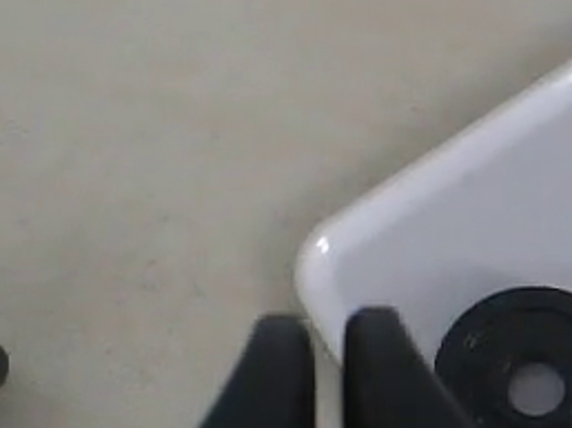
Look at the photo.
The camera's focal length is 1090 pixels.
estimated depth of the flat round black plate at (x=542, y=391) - 50.3 cm.
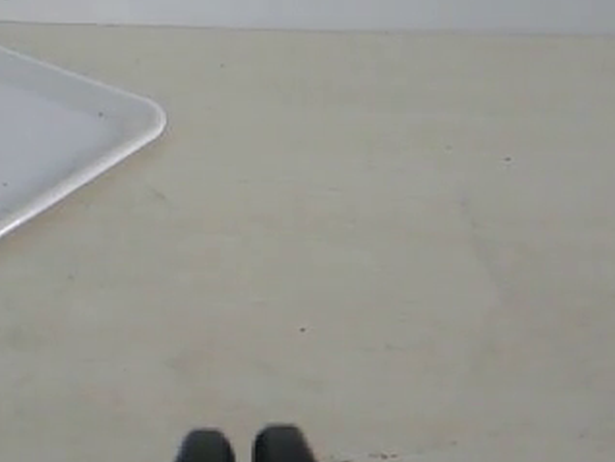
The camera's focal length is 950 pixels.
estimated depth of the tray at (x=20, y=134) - 53.6 cm.
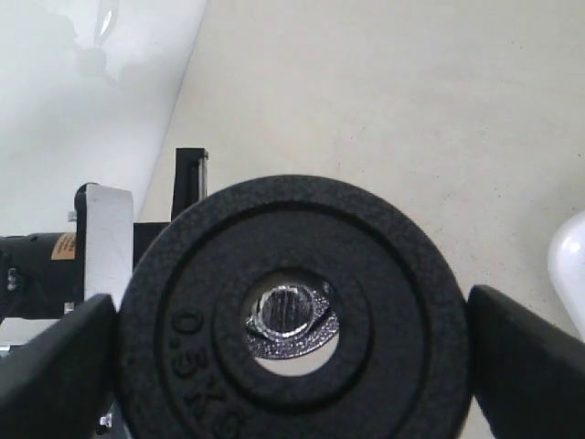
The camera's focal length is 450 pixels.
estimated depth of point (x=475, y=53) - 38.0 cm.
